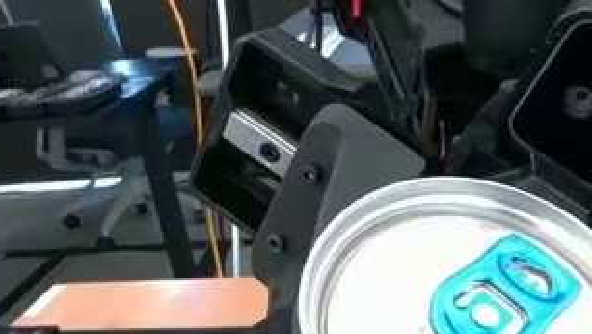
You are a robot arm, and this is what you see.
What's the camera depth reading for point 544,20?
8.1 inches
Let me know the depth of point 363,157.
5.6 inches
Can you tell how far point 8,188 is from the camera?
127.8 inches
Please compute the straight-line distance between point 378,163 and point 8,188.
134.1 inches
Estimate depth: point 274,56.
6.9 inches
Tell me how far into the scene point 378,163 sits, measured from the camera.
5.6 inches
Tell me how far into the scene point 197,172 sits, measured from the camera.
7.5 inches
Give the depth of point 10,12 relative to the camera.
98.1 inches
